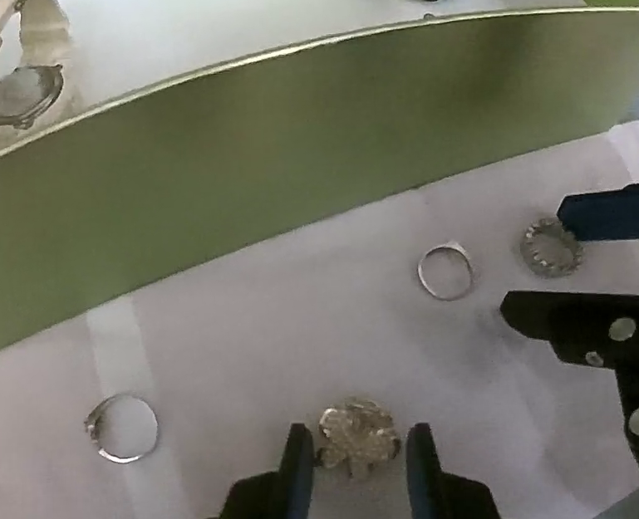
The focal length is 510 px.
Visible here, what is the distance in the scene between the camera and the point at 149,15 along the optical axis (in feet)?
0.668

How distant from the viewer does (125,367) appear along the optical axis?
13.5 cm

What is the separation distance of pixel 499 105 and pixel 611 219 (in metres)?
0.054

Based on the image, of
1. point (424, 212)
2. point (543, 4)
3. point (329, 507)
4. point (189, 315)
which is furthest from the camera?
point (543, 4)

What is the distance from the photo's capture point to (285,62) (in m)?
0.095

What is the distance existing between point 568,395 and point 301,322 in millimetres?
84

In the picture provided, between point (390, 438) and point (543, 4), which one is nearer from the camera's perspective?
point (390, 438)

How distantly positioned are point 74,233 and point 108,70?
0.108 meters

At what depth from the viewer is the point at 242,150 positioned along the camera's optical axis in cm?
11.4

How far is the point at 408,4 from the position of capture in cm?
21.6

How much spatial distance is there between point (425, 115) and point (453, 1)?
5.06 inches

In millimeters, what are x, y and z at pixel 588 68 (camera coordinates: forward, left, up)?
(140, -84, 64)

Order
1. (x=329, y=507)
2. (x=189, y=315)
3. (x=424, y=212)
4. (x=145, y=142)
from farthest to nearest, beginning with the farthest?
(x=424, y=212)
(x=189, y=315)
(x=329, y=507)
(x=145, y=142)

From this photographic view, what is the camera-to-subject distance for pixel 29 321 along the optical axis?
0.130m

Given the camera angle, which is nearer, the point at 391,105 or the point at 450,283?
the point at 391,105

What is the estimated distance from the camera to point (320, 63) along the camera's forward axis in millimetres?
99

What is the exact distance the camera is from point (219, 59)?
0.625 ft

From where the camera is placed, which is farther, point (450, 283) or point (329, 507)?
point (450, 283)

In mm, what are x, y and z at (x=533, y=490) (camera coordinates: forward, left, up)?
(124, -60, -64)

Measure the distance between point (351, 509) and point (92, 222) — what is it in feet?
0.314

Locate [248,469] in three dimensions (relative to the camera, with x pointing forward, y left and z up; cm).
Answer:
(12.4, 1.9, -5.4)

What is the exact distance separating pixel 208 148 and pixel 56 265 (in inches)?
1.94

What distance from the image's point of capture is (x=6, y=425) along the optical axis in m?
0.123
